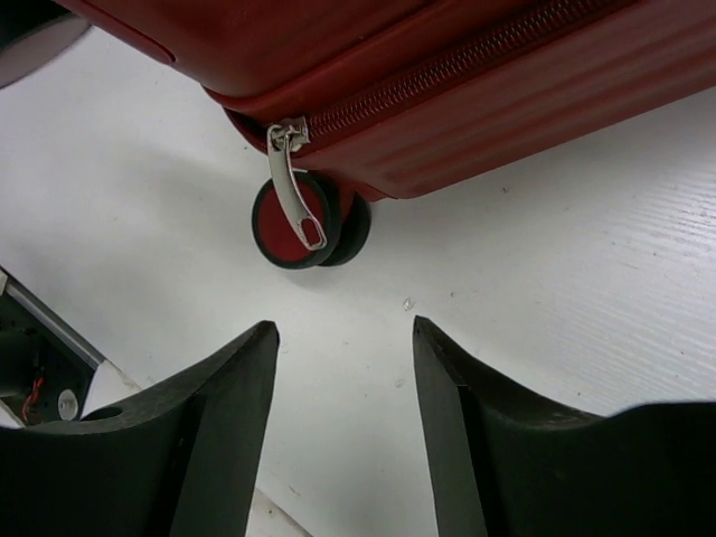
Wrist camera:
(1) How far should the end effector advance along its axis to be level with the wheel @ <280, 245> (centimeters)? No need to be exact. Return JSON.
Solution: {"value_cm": 9}
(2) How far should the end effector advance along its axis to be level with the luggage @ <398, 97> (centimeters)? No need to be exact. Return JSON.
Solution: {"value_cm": 4}
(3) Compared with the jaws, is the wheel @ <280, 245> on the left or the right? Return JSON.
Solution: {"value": "left"}
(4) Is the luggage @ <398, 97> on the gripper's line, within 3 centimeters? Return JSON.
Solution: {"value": false}
